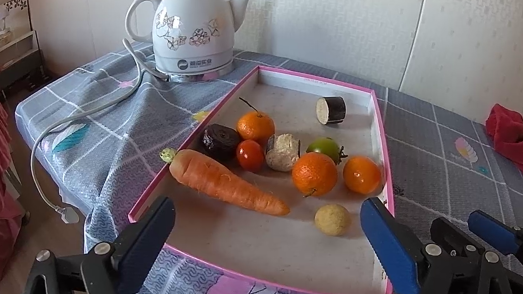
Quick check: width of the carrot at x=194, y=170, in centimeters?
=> Best guess: 2.3 centimeters.
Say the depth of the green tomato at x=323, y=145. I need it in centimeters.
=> Maybe 22.3 centimeters.
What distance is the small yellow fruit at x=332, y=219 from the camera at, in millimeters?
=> Its depth is about 164 millimeters.
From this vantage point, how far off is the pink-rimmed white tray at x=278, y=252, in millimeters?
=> The pink-rimmed white tray at x=278, y=252 sits about 161 millimeters away.
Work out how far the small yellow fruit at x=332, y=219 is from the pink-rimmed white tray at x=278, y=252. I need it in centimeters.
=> I'd say 4.7 centimeters.
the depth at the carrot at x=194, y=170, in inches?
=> Roughly 6.9 inches.
